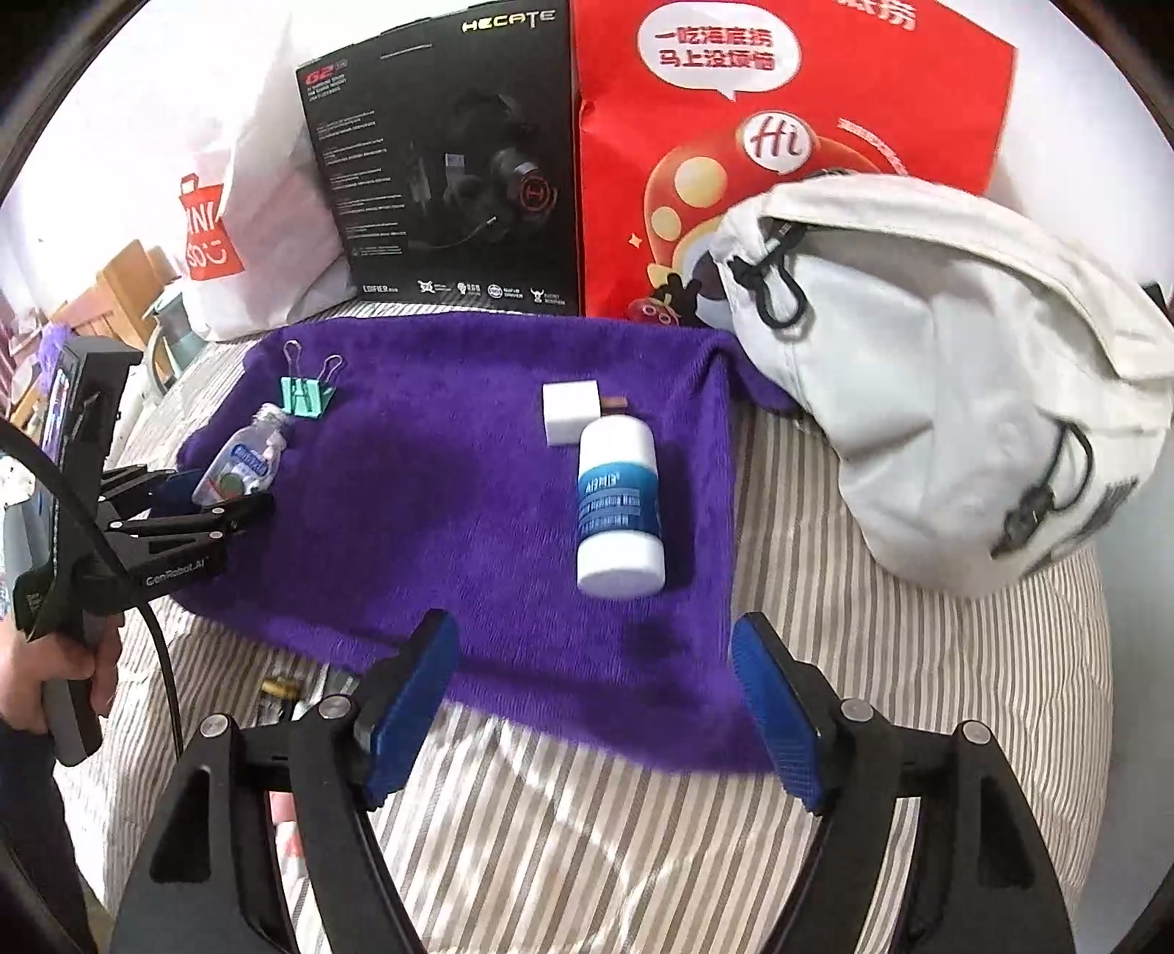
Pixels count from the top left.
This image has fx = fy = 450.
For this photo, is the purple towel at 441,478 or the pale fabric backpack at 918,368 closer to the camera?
That's the pale fabric backpack.

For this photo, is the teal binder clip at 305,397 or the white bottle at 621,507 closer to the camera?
That's the white bottle.

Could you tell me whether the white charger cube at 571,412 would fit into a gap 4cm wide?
Yes.

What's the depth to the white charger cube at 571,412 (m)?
About 0.222m.

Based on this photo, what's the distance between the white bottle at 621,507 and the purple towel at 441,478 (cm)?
That's roughly 10.8cm.

